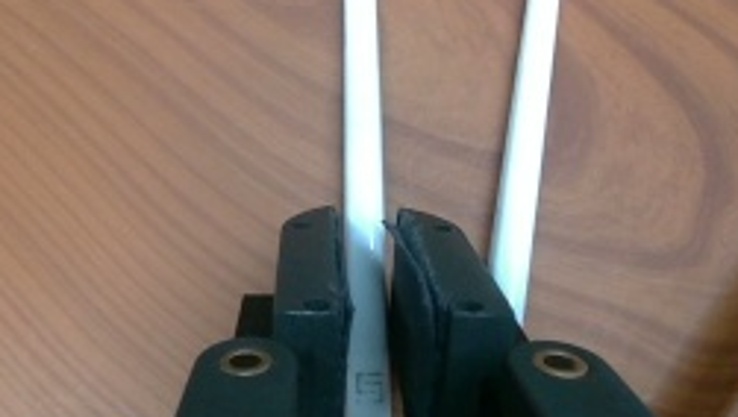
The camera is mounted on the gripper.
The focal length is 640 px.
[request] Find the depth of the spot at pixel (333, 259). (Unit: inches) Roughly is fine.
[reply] 3in
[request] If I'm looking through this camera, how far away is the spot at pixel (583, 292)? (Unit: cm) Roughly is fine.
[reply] 12cm
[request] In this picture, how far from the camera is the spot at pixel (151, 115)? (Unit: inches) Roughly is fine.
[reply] 5in
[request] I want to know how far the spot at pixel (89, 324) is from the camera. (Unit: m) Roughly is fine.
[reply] 0.11m
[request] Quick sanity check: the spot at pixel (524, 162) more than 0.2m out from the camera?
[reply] nope
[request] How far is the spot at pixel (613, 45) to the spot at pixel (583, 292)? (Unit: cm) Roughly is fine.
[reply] 5cm
